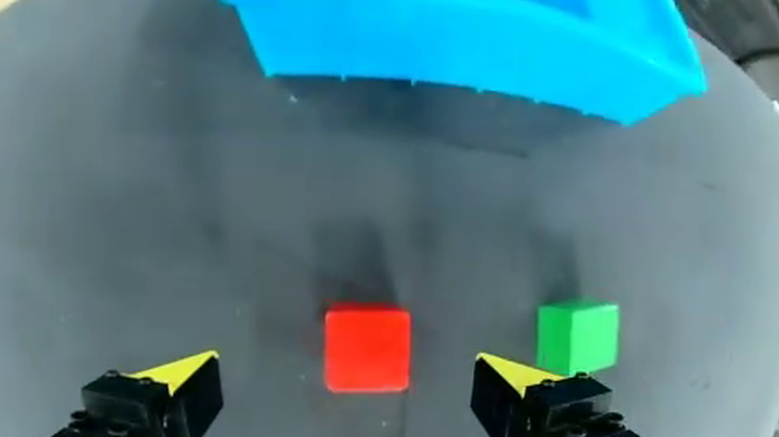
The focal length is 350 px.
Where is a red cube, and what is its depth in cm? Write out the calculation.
Pixel: (367, 337)
Opposite edges: (325, 348), (410, 348)
Apparent size = 410 - 325 = 85 px
True size ≈ 3.0 cm
Depth = focal length · true size / apparent size = 350 · 3.0 / 85 = 12.4 cm
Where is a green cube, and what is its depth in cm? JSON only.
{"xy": [575, 330], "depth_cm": 12.0}
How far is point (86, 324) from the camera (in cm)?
14.3
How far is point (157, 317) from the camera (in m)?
0.145
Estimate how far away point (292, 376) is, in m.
0.144
